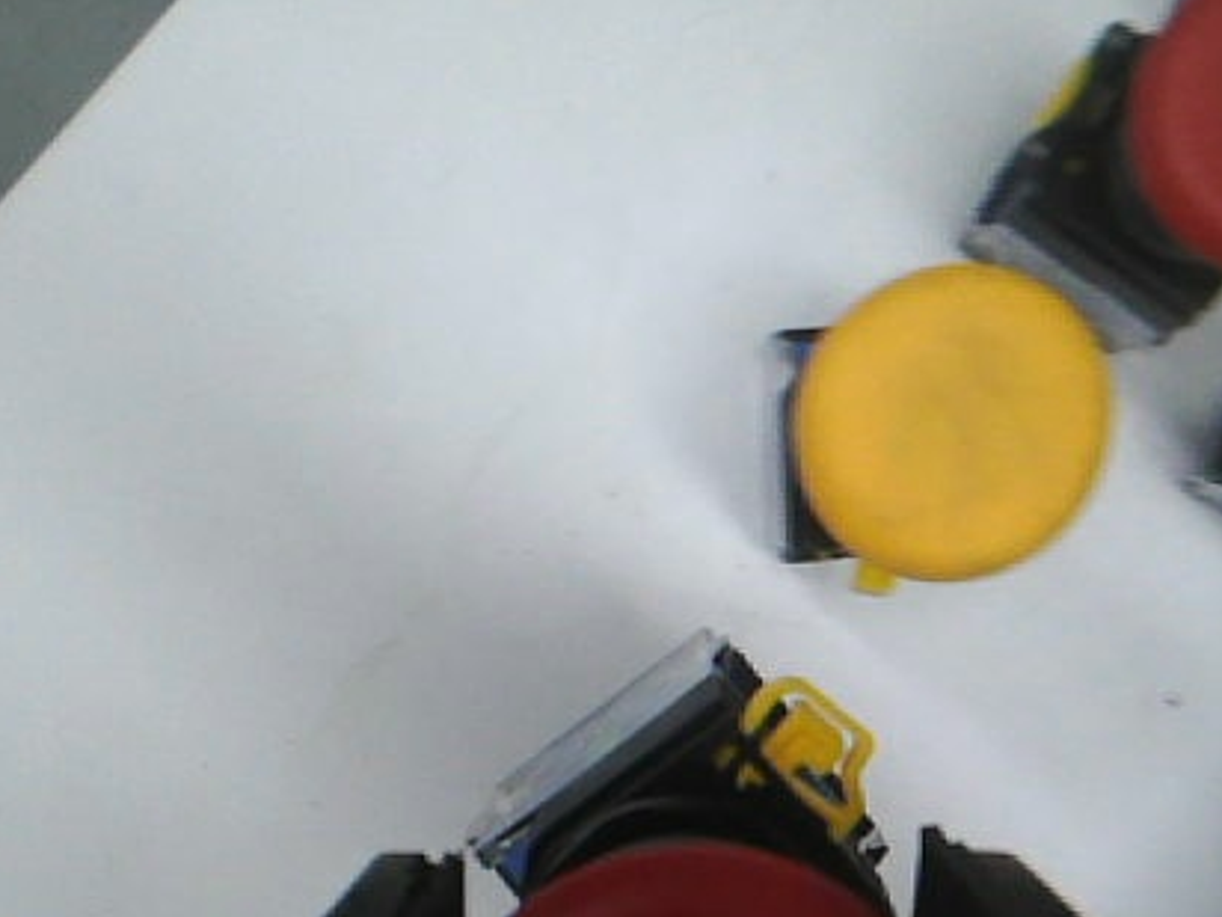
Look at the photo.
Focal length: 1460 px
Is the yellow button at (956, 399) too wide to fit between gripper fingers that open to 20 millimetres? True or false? true
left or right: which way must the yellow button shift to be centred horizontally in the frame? left
